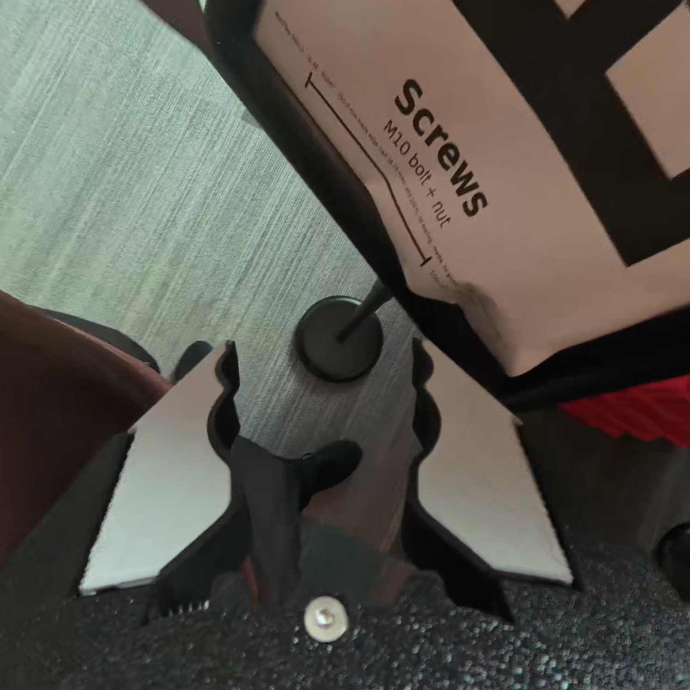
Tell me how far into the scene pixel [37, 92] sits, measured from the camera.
around 1.03 metres
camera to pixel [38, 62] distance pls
around 1.04 metres
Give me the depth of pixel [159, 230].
around 1.04 metres
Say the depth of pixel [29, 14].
around 1.05 metres
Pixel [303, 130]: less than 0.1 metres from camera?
no
